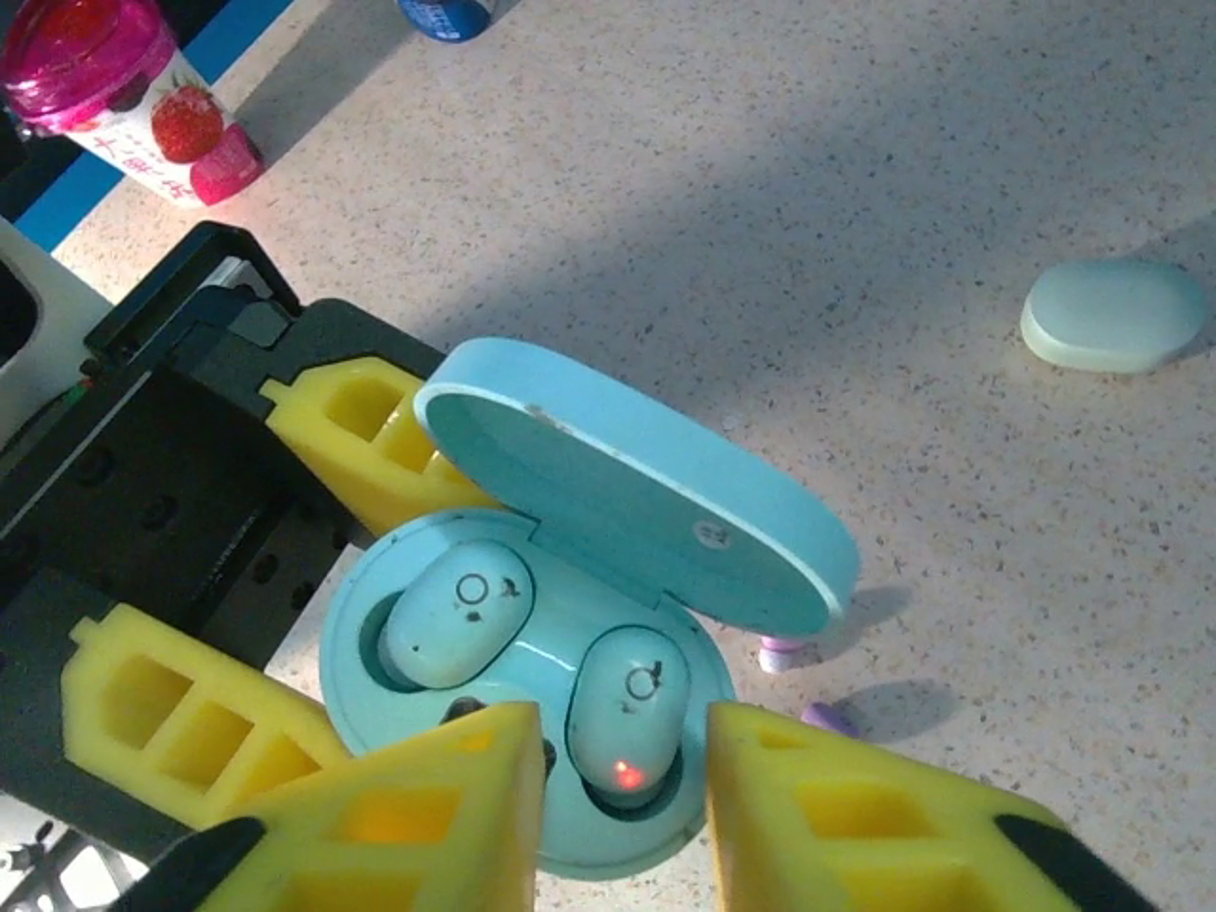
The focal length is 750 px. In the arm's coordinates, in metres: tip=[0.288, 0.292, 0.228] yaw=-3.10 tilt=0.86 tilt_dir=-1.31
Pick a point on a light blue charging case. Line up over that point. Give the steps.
Light blue charging case: at (627, 502)
Where the gripper would land: (621, 739)
Error right in the picture ≈ 0.002 m
Error up in the picture ≈ 0.029 m
Picture right, in the arm's axes = (cos(yaw), sin(yaw)) = (cos(-3.10), sin(-3.10)) = (-0.999, -0.042)
Picture up, in the arm's axes = (-sin(yaw), cos(yaw)) = (0.042, -0.999)
Move = error right × picture right + error up × picture up = 0.002 × (-0.999, -0.042) + 0.029 × (0.042, -0.999) = (-0.001, -0.029) m
New position = tip + move = (0.288, 0.292) + (-0.001, -0.029) = (0.287, 0.263) m
Distance to move = √((-0.001)² + (-0.029)²) = 0.029 m
Already lined up (within 0.02 m)? 0.029 ≥ 0.02, so no
